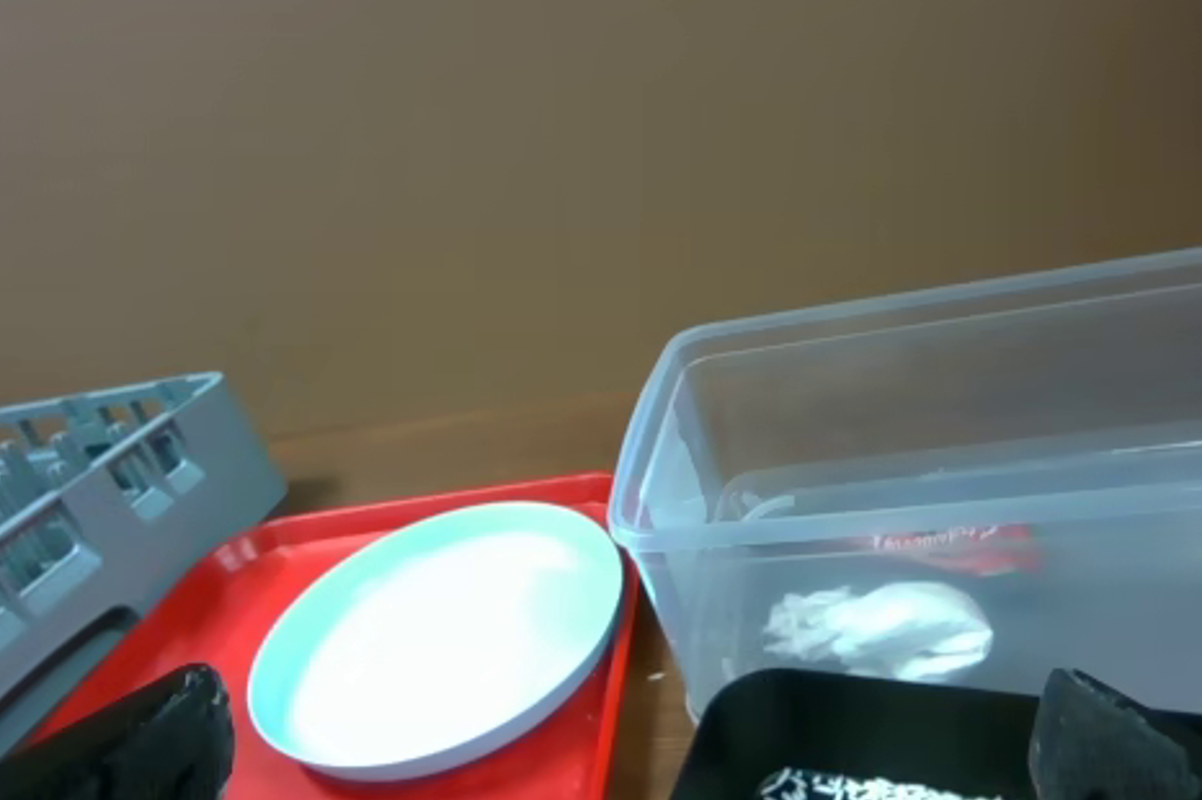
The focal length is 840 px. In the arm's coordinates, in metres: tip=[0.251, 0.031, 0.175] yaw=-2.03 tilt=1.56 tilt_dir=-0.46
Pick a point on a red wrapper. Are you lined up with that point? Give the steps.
Red wrapper: at (947, 550)
Going straight down, the gripper lands: below the picture
Gap right in the picture: about 0.075 m
Gap up in the picture: about 0.141 m
Picture right, in the arm's axes = (cos(yaw), sin(yaw)) = (cos(-2.03), sin(-2.03)) = (-0.443, -0.896)
Picture up, in the arm's axes = (-sin(yaw), cos(yaw)) = (0.896, -0.443)
Move = gap right * picture right + gap up * picture up = 0.075 * (-0.443, -0.896) + 0.141 * (0.896, -0.443) = (0.093, -0.130) m
Target = tip + move = (0.251, 0.031) + (0.093, -0.130) = (0.344, -0.099) m
Length of the move = sqrt(0.093^2 + (-0.130)^2) = 0.160 m
Lined up (within 0.02 m)? 0.160 >= 0.02, so no
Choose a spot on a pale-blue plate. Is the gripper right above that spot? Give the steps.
Pale-blue plate: at (434, 636)
Going straight down, the gripper lands: below the picture
Gap right in the picture: about -0.146 m
Gap up in the picture: about 0.259 m
Picture right, in the arm's axes = (cos(yaw), sin(yaw)) = (cos(-2.03), sin(-2.03)) = (-0.443, -0.896)
Picture up, in the arm's axes = (-sin(yaw), cos(yaw)) = (0.896, -0.443)
Move = gap right * picture right + gap up * picture up = -0.146 * (-0.443, -0.896) + 0.259 * (0.896, -0.443) = (0.297, 0.016) m
Target = tip + move = (0.251, 0.031) + (0.297, 0.016) = (0.548, 0.047) m
Length of the move = sqrt(0.297^2 + 0.016^2) = 0.297 m
Lined up (within 0.02 m)? 0.297 >= 0.02, so no
